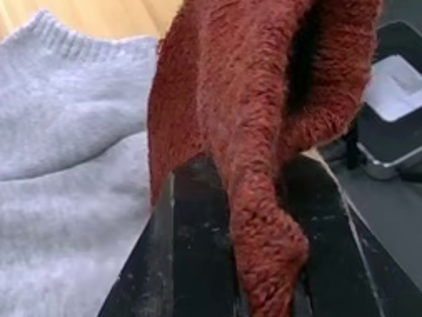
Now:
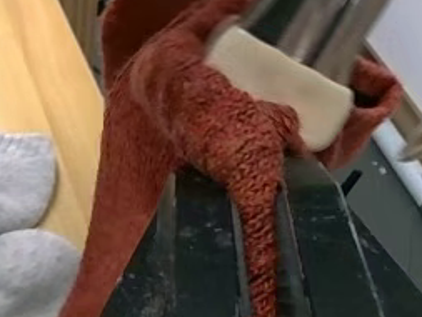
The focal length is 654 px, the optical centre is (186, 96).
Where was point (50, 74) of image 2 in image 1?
out of view
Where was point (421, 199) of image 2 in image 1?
out of view
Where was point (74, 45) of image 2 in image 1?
out of view
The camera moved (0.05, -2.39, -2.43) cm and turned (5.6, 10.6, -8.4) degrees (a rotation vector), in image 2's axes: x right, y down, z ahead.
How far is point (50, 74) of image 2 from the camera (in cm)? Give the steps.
Match in image 1: out of view, so can't triangulate
Depth ≈ 36.8 cm
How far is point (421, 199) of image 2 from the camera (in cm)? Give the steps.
Match in image 1: out of view, so can't triangulate
Depth ≈ 111.5 cm
